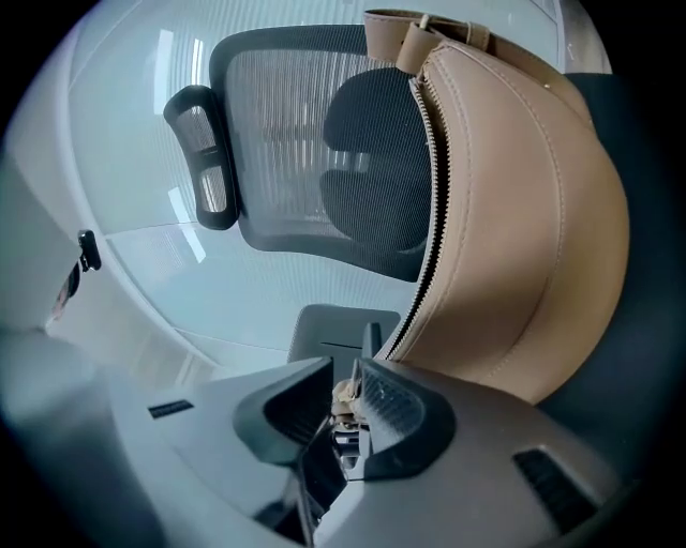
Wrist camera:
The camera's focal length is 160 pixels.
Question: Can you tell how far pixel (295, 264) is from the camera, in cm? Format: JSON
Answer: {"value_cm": 63.8}

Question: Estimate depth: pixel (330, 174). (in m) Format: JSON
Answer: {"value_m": 0.258}

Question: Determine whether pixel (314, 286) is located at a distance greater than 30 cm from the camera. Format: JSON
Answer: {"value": true}

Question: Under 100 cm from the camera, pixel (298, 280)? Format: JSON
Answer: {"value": true}

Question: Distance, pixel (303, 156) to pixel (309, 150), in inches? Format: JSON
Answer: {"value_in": 0.6}

